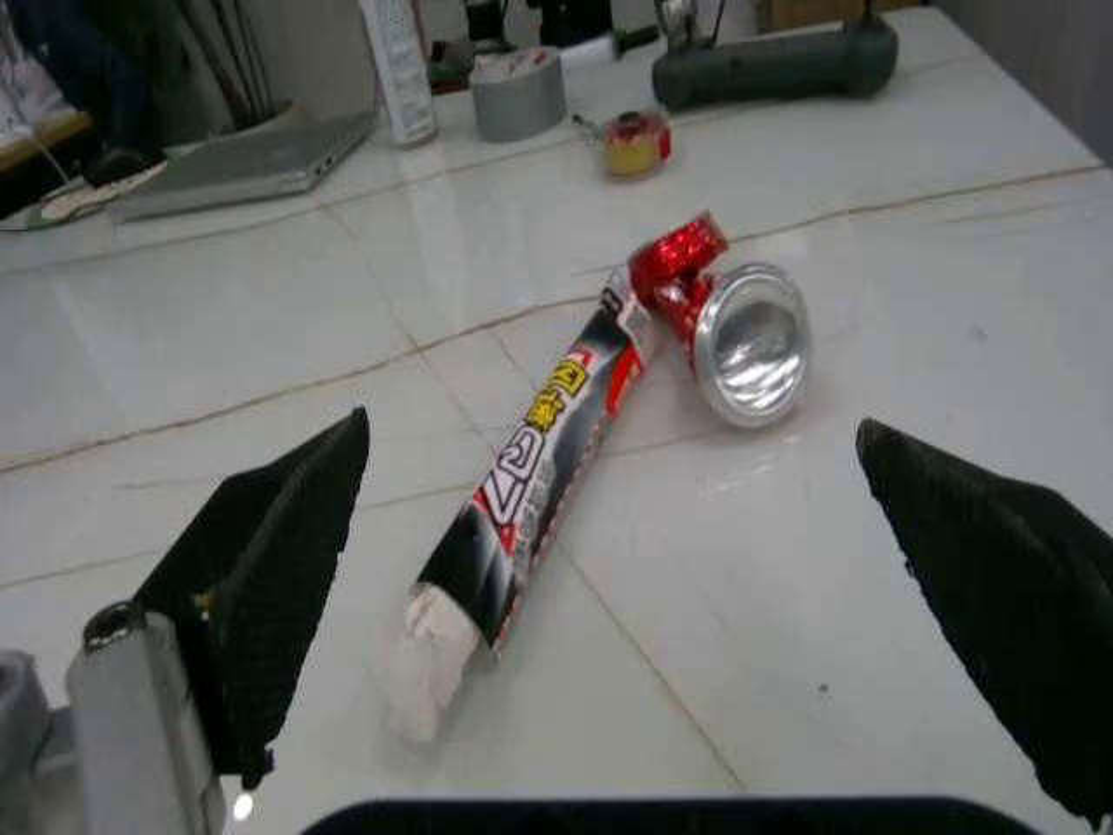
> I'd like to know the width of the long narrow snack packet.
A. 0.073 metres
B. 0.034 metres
B
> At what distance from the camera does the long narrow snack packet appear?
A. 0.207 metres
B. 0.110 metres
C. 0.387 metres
A
